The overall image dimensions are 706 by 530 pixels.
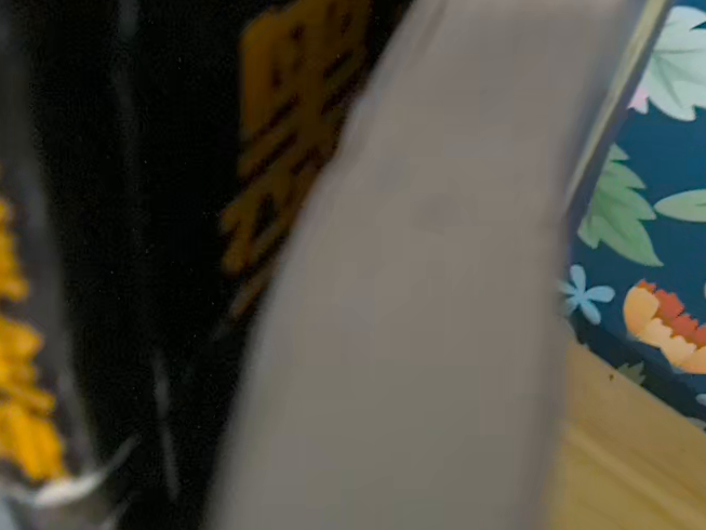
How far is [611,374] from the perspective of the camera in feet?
0.934

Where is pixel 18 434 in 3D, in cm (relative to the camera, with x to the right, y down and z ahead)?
(-2.4, 1.1, 5.4)

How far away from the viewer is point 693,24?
0.942 ft

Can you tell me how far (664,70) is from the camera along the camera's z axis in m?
0.303

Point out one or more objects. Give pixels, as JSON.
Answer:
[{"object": "dark book", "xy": [425, 278]}]

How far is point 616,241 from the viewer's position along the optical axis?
0.359 metres

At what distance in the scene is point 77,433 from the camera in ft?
0.173

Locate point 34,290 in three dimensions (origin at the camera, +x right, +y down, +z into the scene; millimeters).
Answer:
(-18, 1, 44)

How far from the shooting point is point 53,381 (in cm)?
4.9

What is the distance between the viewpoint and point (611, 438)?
267 mm

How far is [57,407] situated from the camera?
0.051 meters
